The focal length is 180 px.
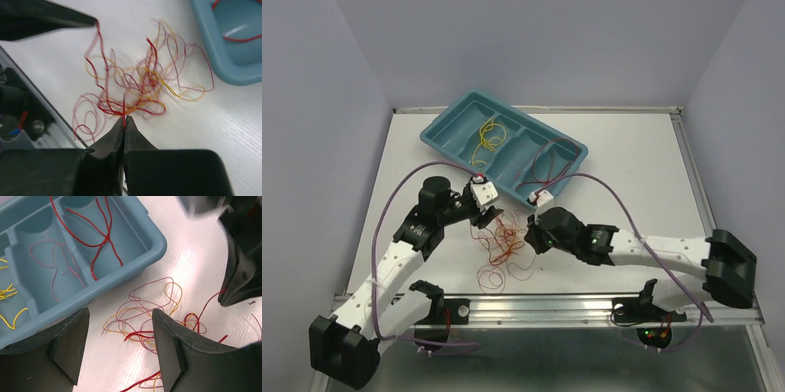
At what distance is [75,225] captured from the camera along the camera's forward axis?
15.46 inches

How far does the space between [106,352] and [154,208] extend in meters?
0.32

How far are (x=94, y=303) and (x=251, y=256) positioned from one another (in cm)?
27.7

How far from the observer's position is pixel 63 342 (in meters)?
0.09

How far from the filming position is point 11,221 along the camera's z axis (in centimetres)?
39.2

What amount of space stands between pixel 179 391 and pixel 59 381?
5.6 cm

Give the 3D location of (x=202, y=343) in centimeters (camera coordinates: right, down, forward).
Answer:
(3.0, 2.1, 7.7)

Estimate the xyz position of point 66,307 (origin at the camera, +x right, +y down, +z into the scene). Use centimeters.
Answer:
(-9.6, 1.9, 26.4)

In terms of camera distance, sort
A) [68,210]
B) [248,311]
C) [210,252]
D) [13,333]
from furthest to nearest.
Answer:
[68,210] > [210,252] > [248,311] > [13,333]

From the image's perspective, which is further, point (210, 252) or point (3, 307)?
point (3, 307)

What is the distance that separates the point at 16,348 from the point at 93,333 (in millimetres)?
275

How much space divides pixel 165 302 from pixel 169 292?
2.1 cm

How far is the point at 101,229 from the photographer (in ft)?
1.33

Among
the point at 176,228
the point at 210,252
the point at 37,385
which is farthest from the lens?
the point at 176,228

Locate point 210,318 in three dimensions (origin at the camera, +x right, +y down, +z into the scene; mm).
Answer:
(134, 40, 304)

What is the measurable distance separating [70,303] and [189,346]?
0.22 m

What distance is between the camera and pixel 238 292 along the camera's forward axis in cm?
19.4

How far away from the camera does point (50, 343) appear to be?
79 millimetres

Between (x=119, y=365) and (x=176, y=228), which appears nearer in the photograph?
(x=119, y=365)

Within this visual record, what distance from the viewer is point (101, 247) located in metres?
0.38

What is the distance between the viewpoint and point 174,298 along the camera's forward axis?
327 millimetres

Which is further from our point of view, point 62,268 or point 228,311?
point 62,268

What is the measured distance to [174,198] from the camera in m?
0.39
